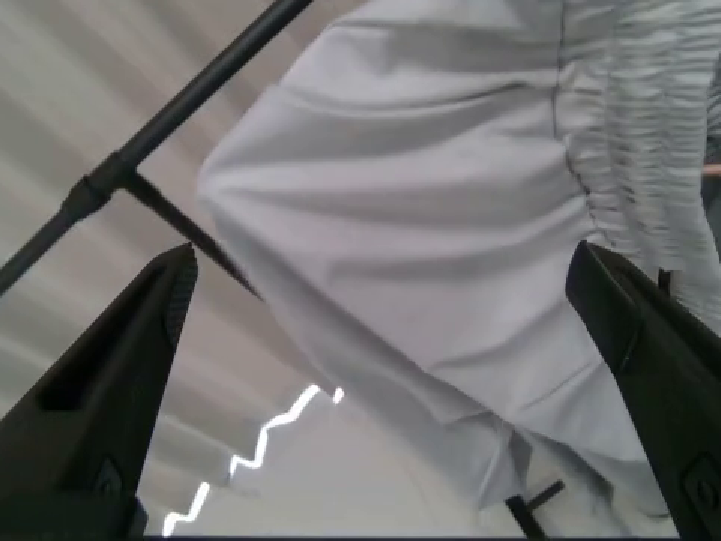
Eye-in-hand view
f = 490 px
Comparing pixel (398,504) with pixel (95,120), the nearer to the camera is pixel (95,120).
The range from the camera to pixel (3,93) is 96.7 cm.
The Euclidean distance from pixel (398,504) to pixel (277,421) measures 56.3 cm.
Measured from the camera, the farther of pixel (48,139) and pixel (364,513) is pixel (364,513).
The estimated distance from pixel (364,513) to pixel (3,93) is 133.3 cm.
In this photo, of pixel (117,132) and pixel (277,421), the more distant one is pixel (277,421).
